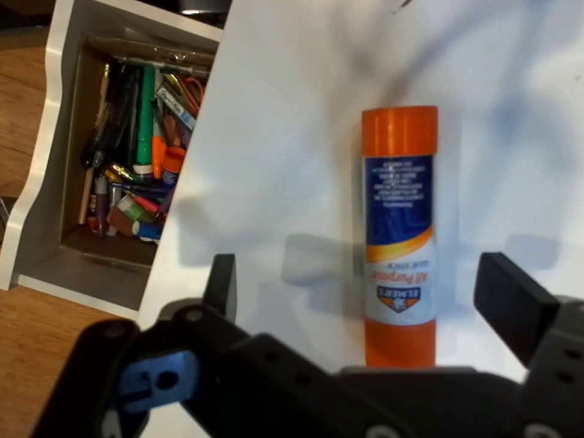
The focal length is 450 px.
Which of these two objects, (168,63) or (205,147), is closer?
(205,147)

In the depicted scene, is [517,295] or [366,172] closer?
[517,295]

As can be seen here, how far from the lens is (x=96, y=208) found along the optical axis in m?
0.53

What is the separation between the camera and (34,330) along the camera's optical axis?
3.209ft

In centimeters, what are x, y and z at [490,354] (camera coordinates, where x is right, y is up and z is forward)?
(8.6, -5.9, 19.9)

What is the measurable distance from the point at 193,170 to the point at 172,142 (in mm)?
375

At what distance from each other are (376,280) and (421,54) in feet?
0.29

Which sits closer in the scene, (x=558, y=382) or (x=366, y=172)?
(x=558, y=382)

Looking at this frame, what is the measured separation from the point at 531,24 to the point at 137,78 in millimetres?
450

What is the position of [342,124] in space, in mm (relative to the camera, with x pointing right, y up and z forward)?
(20, 38, 180)

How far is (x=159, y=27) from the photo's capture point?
46.1cm

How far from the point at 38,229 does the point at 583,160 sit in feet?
1.64

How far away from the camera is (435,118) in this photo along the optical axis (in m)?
0.16

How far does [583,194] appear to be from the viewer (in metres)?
0.19

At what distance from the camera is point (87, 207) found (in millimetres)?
530

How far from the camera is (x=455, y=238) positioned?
18.9 centimetres

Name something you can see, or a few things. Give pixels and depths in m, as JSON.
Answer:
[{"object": "marker", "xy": [145, 115], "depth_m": 0.530}, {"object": "box", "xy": [104, 249], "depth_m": 0.519}, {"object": "paper glue stick", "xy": [399, 239], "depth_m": 0.164}, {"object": "desk worktop", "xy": [274, 151], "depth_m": 0.182}, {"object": "drawer", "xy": [53, 72], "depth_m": 0.441}]

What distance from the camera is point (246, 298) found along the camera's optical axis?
19.4 centimetres
